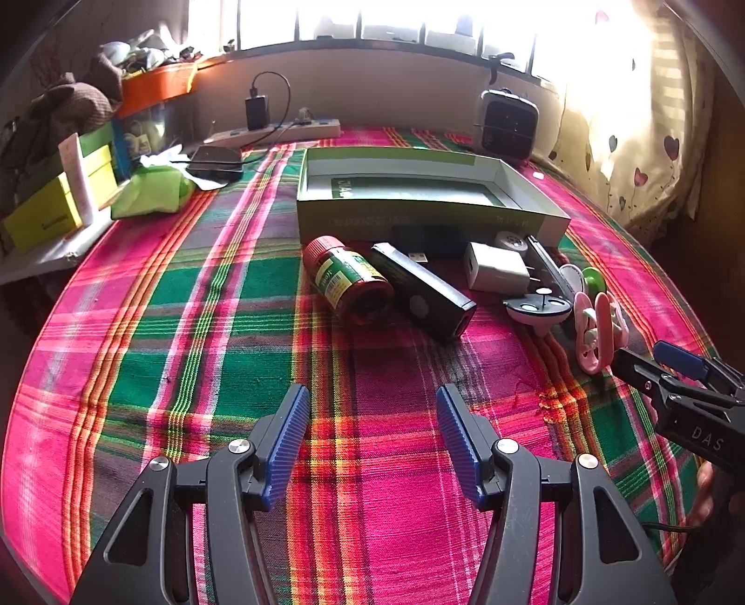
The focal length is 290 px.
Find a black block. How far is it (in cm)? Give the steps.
Pixel: (422, 291)
Opposite edges: (404, 308), (430, 271)
Span in pixels = sqrt((430 - 404)^2 + (308 - 271)^2) = 45 px
Physical span ≈ 2.4 cm
Depth = focal length * physical span / span in pixels = 290 * 2.4 / 45 = 15.5 cm
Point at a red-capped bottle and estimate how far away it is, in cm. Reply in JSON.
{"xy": [347, 277], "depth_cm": 13.5}
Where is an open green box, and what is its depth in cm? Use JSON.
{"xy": [433, 211], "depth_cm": 19.2}
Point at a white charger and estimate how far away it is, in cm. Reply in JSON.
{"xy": [495, 268], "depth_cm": 16.8}
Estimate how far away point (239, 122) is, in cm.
50.9
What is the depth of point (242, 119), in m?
0.506
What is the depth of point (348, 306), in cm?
13.4
